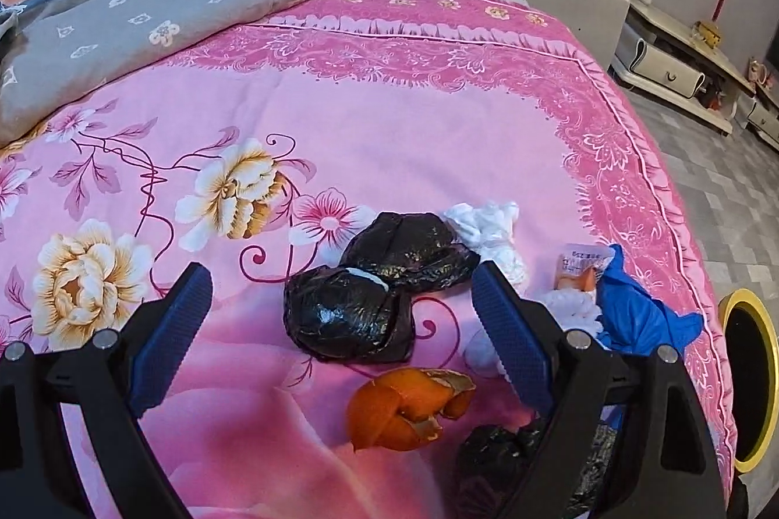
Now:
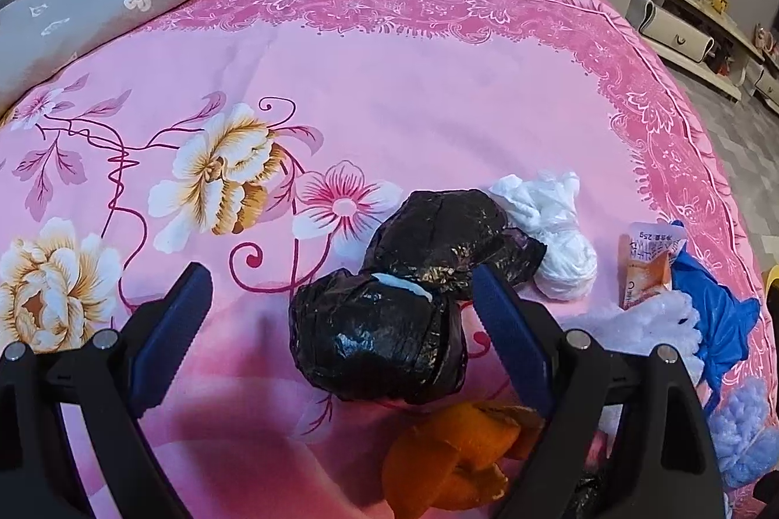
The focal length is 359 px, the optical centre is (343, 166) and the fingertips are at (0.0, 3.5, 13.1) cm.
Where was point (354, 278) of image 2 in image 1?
[332, 270]
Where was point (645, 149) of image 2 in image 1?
[593, 184]
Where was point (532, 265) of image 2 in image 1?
[470, 271]
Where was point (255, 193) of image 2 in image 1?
[261, 209]
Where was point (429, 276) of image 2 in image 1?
[387, 272]
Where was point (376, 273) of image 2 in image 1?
[348, 267]
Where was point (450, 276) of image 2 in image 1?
[403, 273]
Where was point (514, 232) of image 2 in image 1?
[459, 246]
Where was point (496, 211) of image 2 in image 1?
[446, 230]
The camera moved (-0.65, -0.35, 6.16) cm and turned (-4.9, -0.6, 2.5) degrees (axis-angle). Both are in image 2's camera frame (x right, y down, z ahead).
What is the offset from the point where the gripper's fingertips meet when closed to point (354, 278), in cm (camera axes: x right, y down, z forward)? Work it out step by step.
Same point in image 1: (332, 270)
Lens distortion: small
With the camera's turn undone = (332, 270) rotated by (4.9, 0.6, -2.5) degrees = (340, 238)
Disparity in y = 238 - 278 = -40 px
Pixels from centre = 238 - 166 = 72 px
Depth = (focal length * move down - pixels from centre * move ahead) / disparity = (359 * (-0.35) - 72 * 6.16) / (-40) = (-125.65 - 443.52) / (-40) = -569.17 / (-40) = 14.2 cm
Right of the camera ~ 0.5 cm
Down from the camera ~ 4.6 cm
From the fingertips = (right, down, depth) - fingertips = (0.5, 4.6, 14.2) - (0.0, 3.5, 13.1) = (0.5, 1.1, 1.1) cm
Is that point where the fingertips would close? maybe
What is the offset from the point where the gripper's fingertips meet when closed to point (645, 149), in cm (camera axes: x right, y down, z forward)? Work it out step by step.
Same point in image 1: (593, 184)
Lens distortion: too large to triangulate
Estimated depth ~ 21.6 cm
Right of the camera ~ 24.8 cm
Down from the camera ~ -1.4 cm
From the fingertips = (right, down, depth) - fingertips = (24.8, -1.4, 21.6) - (0.0, 3.5, 13.1) = (24.8, -4.9, 8.5) cm
Is that point where the fingertips would close? no
